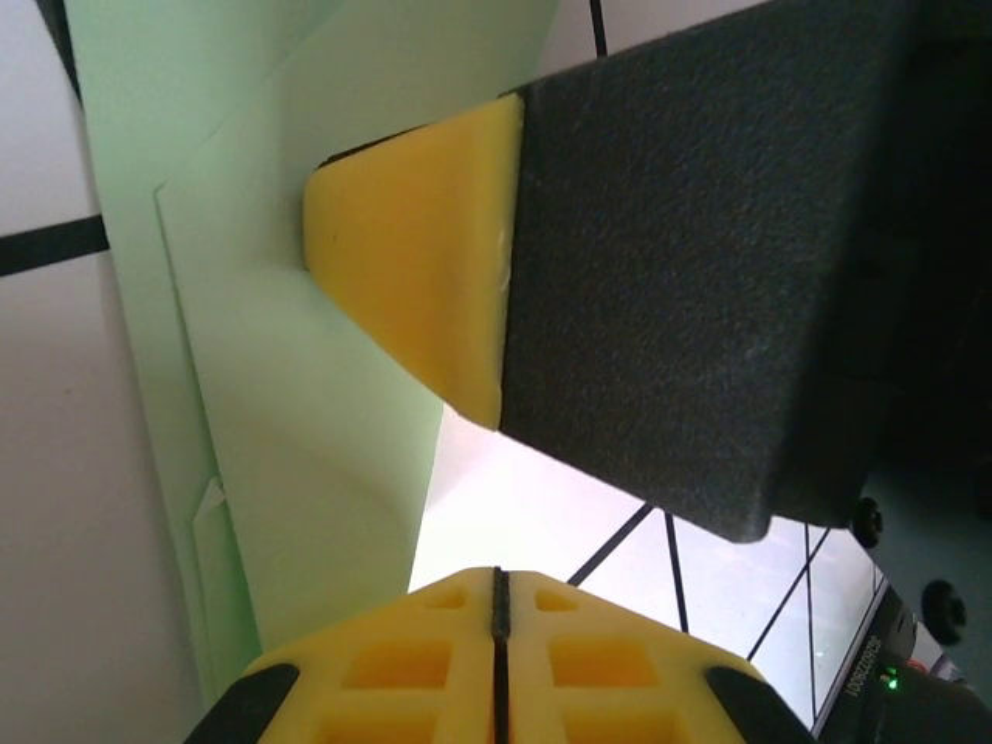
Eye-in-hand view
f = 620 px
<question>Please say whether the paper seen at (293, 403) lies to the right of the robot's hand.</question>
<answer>no</answer>
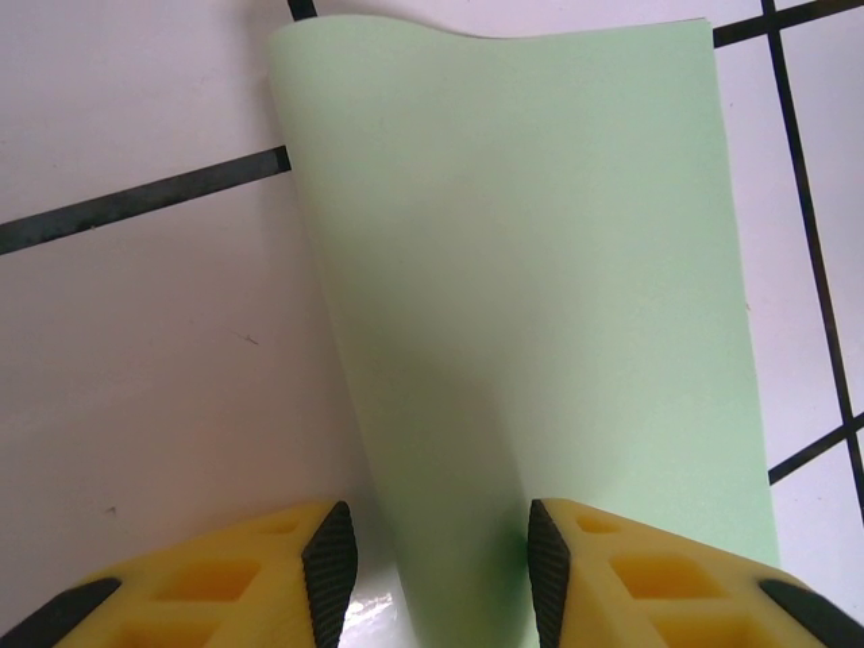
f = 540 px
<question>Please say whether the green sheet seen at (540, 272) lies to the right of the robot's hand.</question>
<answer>yes</answer>
